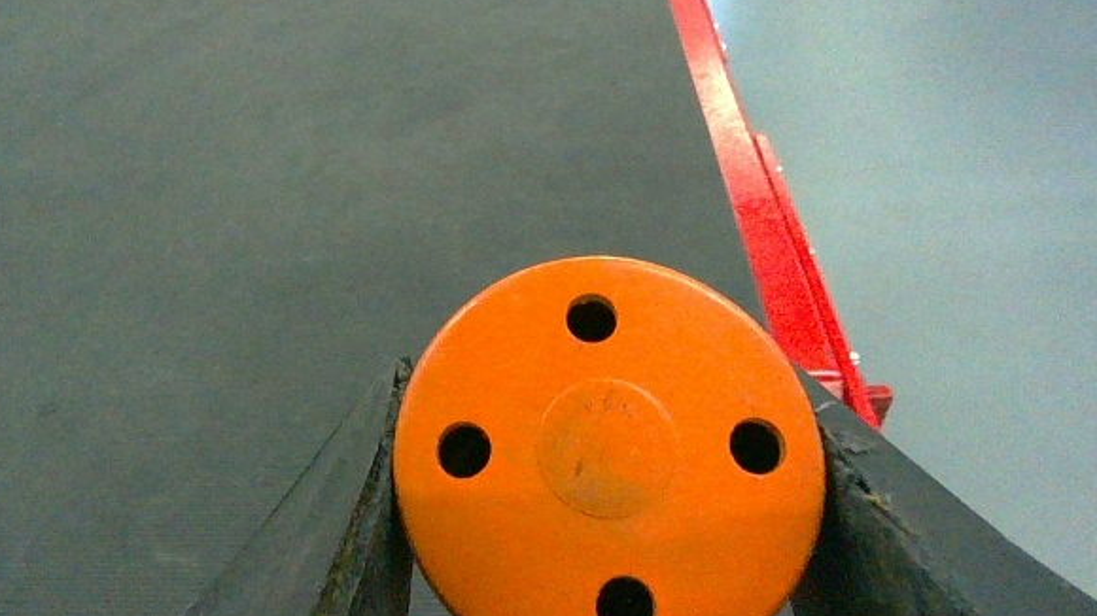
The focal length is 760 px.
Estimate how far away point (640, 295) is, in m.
0.081
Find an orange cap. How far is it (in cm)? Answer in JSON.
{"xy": [611, 458], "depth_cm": 7.5}
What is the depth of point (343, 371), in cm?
40.0
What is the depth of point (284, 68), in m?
0.686
